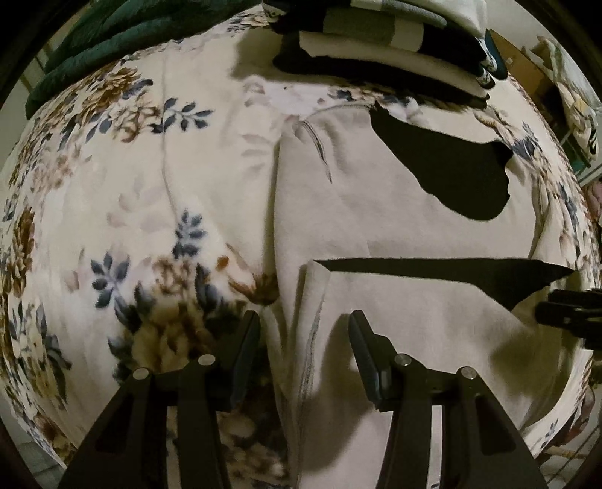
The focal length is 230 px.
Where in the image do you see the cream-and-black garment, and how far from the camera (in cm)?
[395, 225], 15.8 cm

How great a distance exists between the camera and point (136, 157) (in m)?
0.172

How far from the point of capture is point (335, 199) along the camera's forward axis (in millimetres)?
148

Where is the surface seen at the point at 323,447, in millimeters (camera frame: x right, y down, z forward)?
(11, 107, 92)

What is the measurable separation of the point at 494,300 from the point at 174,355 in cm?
25.0

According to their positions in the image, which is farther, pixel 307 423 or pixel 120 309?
pixel 120 309

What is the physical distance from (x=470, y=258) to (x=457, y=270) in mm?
21

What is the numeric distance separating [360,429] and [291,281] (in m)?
0.096

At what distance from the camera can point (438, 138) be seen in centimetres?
18.5

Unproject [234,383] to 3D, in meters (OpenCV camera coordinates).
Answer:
(-0.024, 0.045, 0.067)

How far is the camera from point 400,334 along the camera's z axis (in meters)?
0.126

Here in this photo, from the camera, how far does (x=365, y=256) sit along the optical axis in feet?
0.468

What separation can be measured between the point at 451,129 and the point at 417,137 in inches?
2.94

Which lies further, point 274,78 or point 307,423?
point 274,78

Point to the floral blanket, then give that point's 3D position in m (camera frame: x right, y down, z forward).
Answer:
(112,187), at (-0.191, -0.066, 0.162)

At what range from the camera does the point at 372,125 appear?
180mm

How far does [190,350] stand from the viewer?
0.437ft

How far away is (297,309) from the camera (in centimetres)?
12.1

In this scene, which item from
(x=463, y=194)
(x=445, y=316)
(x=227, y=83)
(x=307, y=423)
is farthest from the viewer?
(x=227, y=83)
